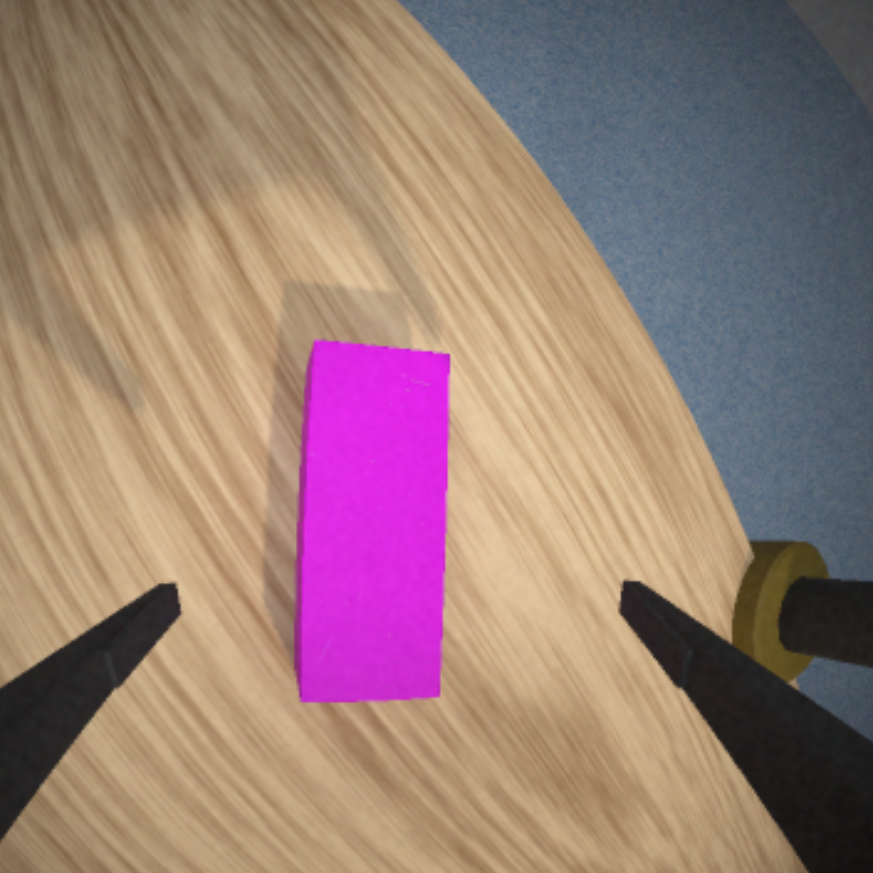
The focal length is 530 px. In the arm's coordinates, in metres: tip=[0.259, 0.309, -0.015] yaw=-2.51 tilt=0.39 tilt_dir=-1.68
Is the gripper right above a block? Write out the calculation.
Block: at (372, 523)
Where the gripper would land: (361, 579)
Error right in the image ≈ 0.004 m
Error up in the image ≈ 0.018 m
Image right, in the arm's axes = (cos(yaw), sin(yaw)) = (cos(-2.51), sin(-2.51)) = (-0.807, -0.590)
Image up, in the arm's axes = (-sin(yaw), cos(yaw)) = (0.590, -0.807)
Move = error right × image right + error up × image up = 0.004 × (-0.807, -0.590) + 0.018 × (0.590, -0.807) = (0.007, -0.017) m
New position = tip + move = (0.259, 0.309) + (0.007, -0.017) = (0.266, 0.292) m
Length of the move = √(0.007² + (-0.017)²) = 0.018 m
Lined up (within 0.02 m)? 0.018 < 0.02, so yes
